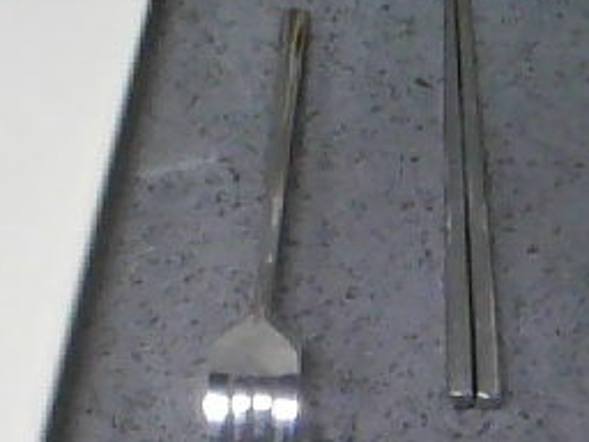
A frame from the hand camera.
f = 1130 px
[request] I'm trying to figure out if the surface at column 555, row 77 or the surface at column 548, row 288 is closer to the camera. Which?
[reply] surface at column 548, row 288
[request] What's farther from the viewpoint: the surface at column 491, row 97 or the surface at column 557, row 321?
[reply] surface at column 491, row 97
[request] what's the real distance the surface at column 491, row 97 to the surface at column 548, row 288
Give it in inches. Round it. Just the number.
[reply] 3
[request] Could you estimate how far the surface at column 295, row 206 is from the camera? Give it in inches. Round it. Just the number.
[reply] 13
